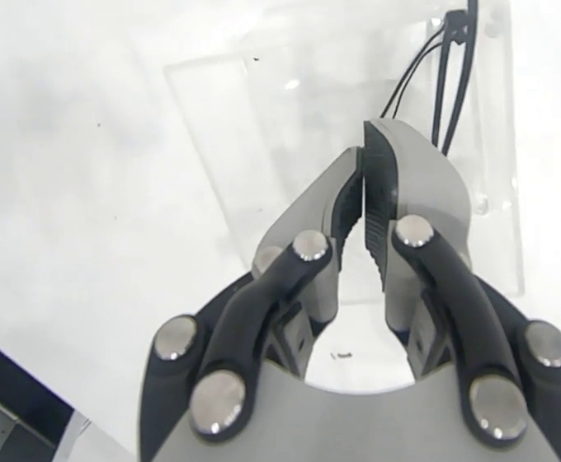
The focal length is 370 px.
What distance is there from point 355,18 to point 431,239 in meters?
0.083

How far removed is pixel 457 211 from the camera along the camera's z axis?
8.9 cm

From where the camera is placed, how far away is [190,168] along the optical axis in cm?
17.6

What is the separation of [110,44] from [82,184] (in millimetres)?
75

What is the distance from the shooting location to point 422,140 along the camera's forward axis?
0.100 m

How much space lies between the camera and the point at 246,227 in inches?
7.38

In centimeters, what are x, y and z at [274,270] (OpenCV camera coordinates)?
(0.0, 0.8, 8.5)

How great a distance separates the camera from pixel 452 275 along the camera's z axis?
7.5cm

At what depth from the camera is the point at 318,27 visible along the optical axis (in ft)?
0.392

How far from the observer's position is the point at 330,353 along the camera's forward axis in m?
0.224

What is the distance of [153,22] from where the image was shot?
13.9 centimetres

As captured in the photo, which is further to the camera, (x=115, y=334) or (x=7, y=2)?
(x=115, y=334)

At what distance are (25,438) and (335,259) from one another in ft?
2.518

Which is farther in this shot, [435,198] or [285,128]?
[285,128]

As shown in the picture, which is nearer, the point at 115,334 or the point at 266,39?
the point at 266,39

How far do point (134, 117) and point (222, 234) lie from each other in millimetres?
67

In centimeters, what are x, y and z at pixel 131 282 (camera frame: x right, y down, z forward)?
(-7.7, 2.4, 23.5)

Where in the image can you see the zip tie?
(469,16)
